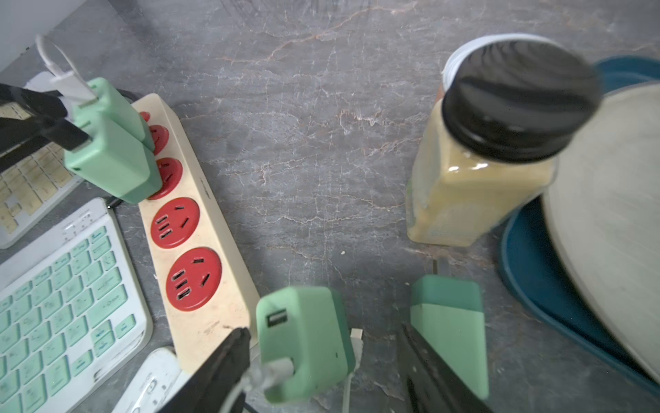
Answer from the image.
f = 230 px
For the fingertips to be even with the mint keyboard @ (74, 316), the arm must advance 2.3 in.
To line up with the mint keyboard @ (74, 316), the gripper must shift left.
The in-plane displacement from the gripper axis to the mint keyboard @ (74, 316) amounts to 7.6 in to the left and 2.4 in down.
